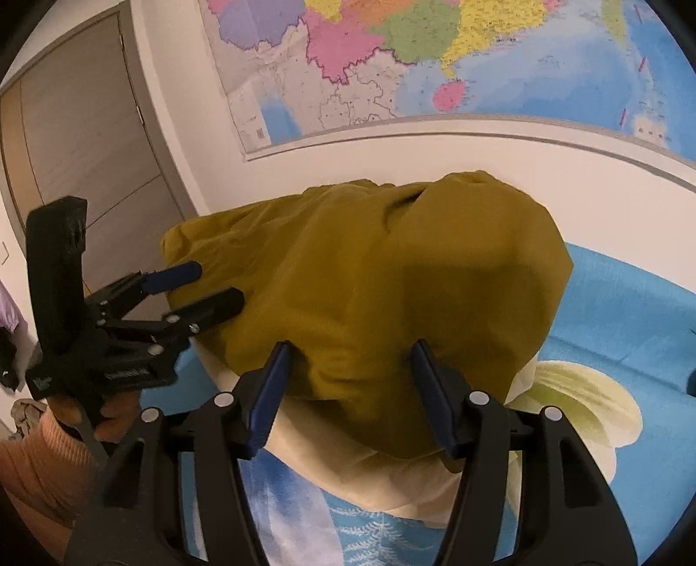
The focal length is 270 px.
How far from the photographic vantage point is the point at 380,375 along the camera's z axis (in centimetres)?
10.1

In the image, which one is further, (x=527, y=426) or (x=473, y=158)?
(x=473, y=158)

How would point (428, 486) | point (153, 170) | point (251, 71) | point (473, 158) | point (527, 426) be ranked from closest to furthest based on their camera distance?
point (527, 426), point (428, 486), point (473, 158), point (251, 71), point (153, 170)

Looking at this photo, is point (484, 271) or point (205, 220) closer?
point (484, 271)

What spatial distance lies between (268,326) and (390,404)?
0.068 metres

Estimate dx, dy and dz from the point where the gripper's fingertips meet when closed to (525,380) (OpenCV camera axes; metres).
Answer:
(0.106, 0.024, 0.000)

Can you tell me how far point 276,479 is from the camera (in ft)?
0.474

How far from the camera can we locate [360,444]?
4.17 inches

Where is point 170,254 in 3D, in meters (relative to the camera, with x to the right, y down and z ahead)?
(-0.229, -0.035, 0.290)

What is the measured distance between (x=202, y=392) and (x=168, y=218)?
3.805 feet

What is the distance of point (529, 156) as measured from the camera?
16.7 cm

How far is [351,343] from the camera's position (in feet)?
0.344

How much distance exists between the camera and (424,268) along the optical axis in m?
0.114

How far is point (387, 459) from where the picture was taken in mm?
104

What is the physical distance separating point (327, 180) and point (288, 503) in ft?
1.247

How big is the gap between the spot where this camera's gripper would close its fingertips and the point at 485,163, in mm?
200

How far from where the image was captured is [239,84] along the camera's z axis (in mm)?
366

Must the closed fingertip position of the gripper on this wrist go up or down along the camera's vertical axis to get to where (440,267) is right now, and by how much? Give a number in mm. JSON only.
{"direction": "up", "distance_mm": 43}

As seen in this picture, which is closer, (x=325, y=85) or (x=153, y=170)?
(x=325, y=85)

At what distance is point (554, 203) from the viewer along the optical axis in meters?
0.173

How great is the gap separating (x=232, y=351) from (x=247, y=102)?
46.8 cm

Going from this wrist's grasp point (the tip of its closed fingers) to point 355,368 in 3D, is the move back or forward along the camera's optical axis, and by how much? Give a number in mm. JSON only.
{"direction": "back", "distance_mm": 29}

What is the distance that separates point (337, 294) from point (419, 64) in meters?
0.209

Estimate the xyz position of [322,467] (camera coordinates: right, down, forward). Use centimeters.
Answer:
(-1.2, 8.6, 10.2)

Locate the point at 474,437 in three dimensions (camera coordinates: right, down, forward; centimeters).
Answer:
(3.5, 4.3, 5.9)

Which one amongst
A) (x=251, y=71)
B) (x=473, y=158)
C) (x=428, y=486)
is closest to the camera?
(x=428, y=486)

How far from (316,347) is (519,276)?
0.099 metres
